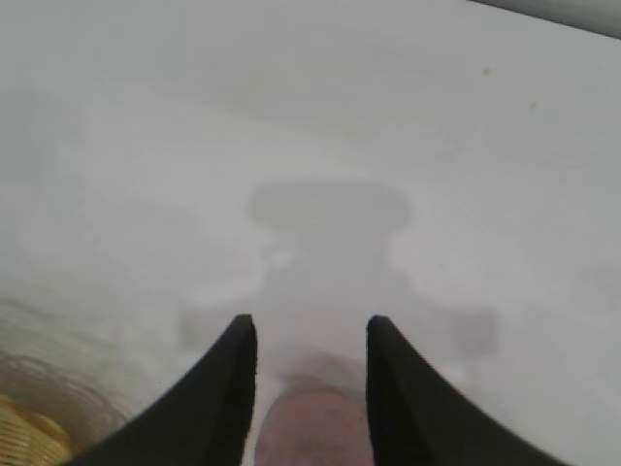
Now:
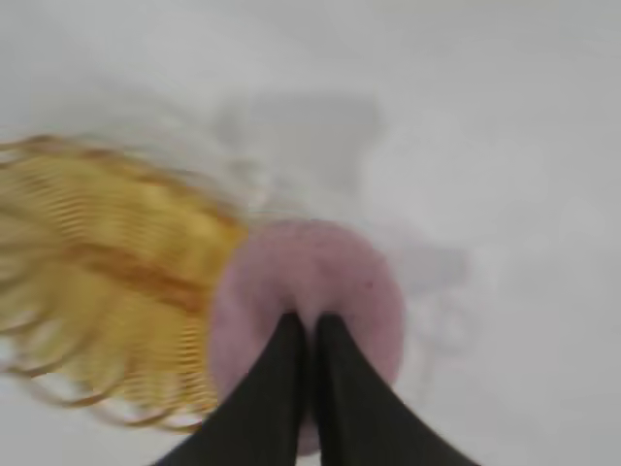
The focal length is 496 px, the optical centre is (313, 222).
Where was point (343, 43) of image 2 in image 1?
[146, 210]
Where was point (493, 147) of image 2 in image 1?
[307, 267]
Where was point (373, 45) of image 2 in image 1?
[173, 205]
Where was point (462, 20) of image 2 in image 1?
[247, 165]
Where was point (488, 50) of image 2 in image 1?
[277, 184]
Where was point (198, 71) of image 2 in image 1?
[22, 268]
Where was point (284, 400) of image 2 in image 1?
on the gripper
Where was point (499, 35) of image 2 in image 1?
[283, 169]
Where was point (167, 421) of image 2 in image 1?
out of view
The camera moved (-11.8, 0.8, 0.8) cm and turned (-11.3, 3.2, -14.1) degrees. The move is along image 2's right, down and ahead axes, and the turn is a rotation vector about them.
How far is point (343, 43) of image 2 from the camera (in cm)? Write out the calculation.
In image 1: (146, 210)
Lens distortion: small
Without the rotation = (146, 210) rotated by (11.3, -3.2, 14.1) degrees = (129, 63)
Shift in x = 129 - 343 = -214 px
Pixels from centre = 129 - 313 = -184 px
Depth = (focal length * move right - pixels from centre * move ahead) / shift = (496 * (-11.8) - (-184) * 0.8) / (-214) = (-5852.8 - (-147.2)) / (-214) = -5705.6 / (-214) = 26.7 cm
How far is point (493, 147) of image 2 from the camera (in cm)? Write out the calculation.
In image 1: (307, 267)
Lens distortion: small
Without the rotation = (307, 267) rotated by (11.3, -3.2, 14.1) degrees = (281, 164)
Shift in x = 281 - 493 = -212 px
Pixels from centre = 281 - 313 = -32 px
Depth = (focal length * move right - pixels from centre * move ahead) / shift = (496 * (-11.8) - (-32) * 0.8) / (-212) = (-5852.8 - (-25.6)) / (-212) = -5827.2 / (-212) = 27.5 cm
